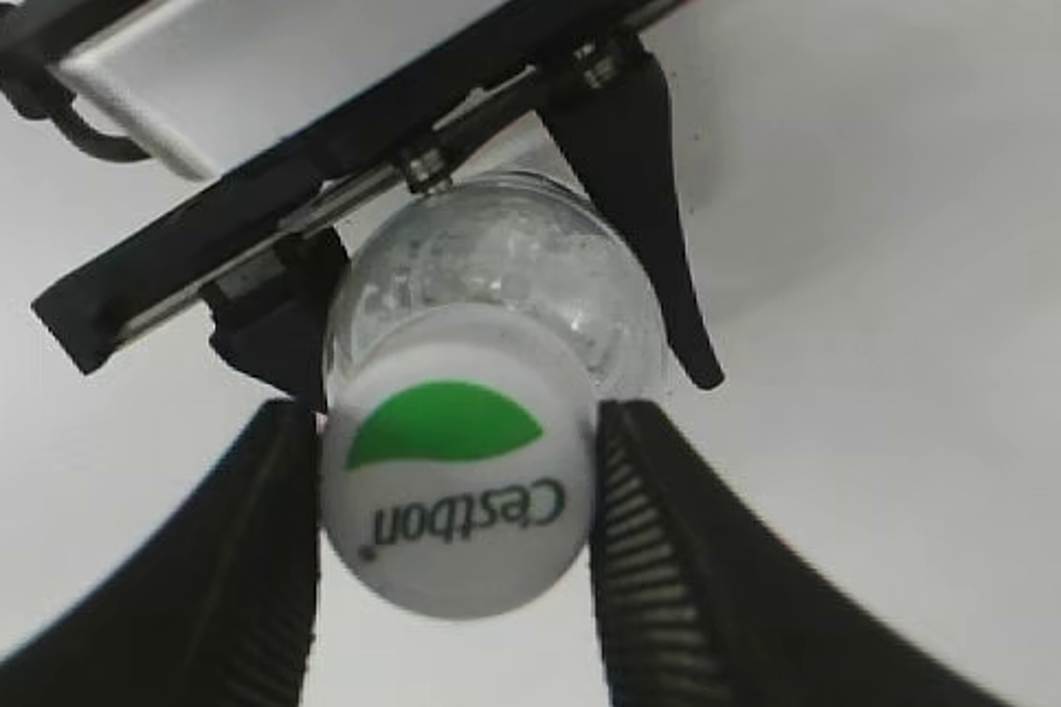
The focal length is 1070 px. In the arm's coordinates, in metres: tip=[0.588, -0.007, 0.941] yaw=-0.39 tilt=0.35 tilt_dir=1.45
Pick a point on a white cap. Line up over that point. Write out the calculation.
White cap: pixel (453, 492)
Going straight down, the gripper lands at: (460, 484)
Error right in the picture ≈ 0.000 m
Error up in the picture ≈ 0.003 m
Picture right, in the arm's axes = (cos(yaw), sin(yaw)) = (cos(-0.39), sin(-0.39)) = (0.925, -0.380)
Picture up, in the arm's axes = (-sin(yaw), cos(yaw)) = (0.380, 0.925)
Move = error right · picture right + error up · picture up = 0.000 · (0.925, -0.380) + 0.003 · (0.380, 0.925) = (0.001, 0.003) m
Goal = tip + move = (0.588, -0.007) + (0.001, 0.003) = (0.589, -0.004) m
Distance to move = √(0.001² + 0.003²) = 0.003 m
Lined up to begin with (within 0.02 m)? 0.003 < 0.02, so yes
